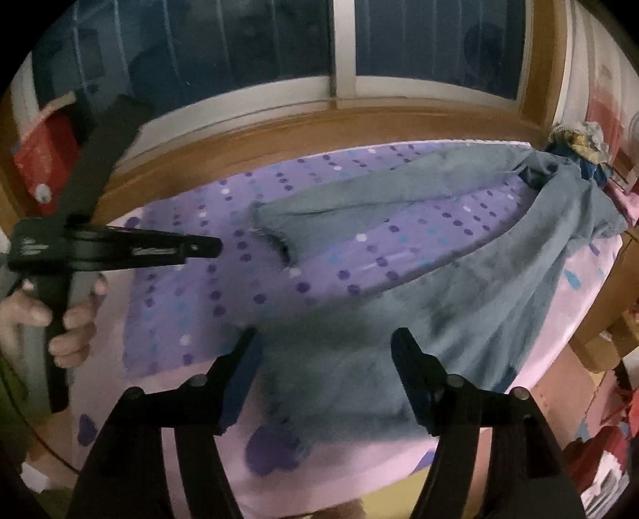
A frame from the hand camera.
pixel 304,339-to-pixel 275,208 depth gap = 3.2 in
pixel 225,441 range from camera = 5.4 in
pixel 413,355 camera depth = 3.6 in
3D dist pixel 225,441 to pixel 413,355 = 5.8 in
further back: pixel 243,419 or pixel 481,184 = pixel 481,184
estimated depth of pixel 147,216 = 11.7 in
